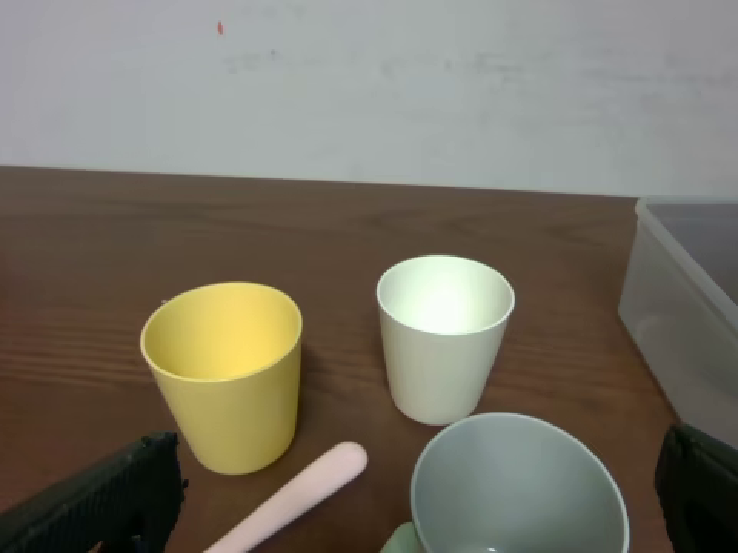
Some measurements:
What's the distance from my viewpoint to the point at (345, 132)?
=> About 57.0 centimeters
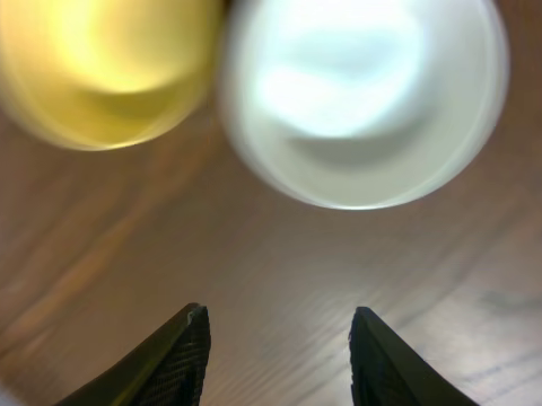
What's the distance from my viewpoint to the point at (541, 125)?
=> About 19.4 centimeters
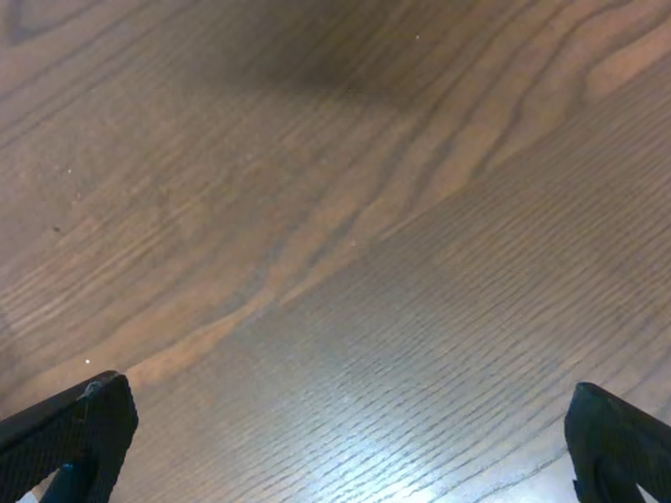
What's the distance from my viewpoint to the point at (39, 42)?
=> About 30.6 centimeters
